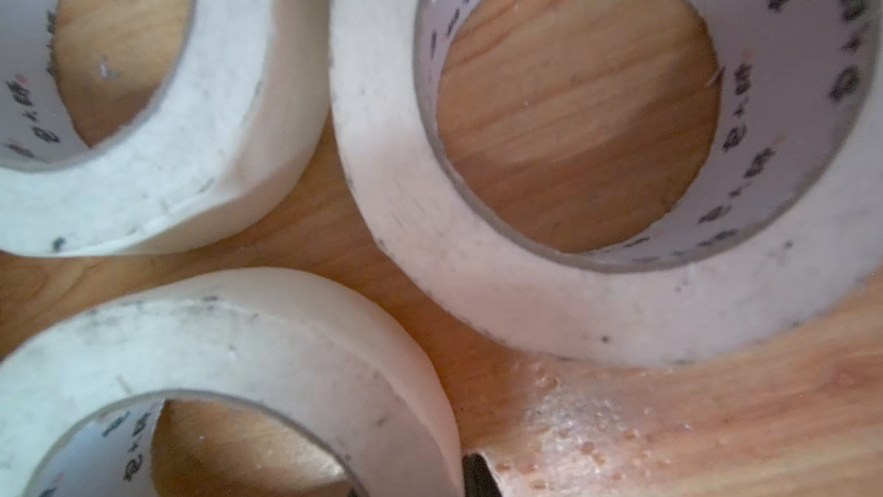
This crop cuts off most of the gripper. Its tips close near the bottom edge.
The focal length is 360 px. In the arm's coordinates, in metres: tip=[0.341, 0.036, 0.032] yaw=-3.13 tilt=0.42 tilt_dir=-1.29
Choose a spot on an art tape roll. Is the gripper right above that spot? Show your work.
Art tape roll: at (816, 186)
Spot straight below the gripper: (425, 475)
Offset right in the picture ~ 0.073 m
Offset up in the picture ~ 0.067 m
Picture right, in the arm's axes = (cos(yaw), sin(yaw)) = (cos(-3.13), sin(-3.13)) = (-1.000, -0.012)
Picture up, in the arm's axes = (-sin(yaw), cos(yaw)) = (0.012, -1.000)
Move = offset right * picture right + offset up * picture up = 0.073 * (-1.000, -0.012) + 0.067 * (0.012, -1.000) = (-0.072, -0.068) m
New position = tip + move = (0.341, 0.036) + (-0.072, -0.068) = (0.269, -0.032) m
Distance to move = sqrt((-0.072)**2 + (-0.068)**2) = 0.099 m
Lined up (within 0.02 m)? 0.099 >= 0.02, so no
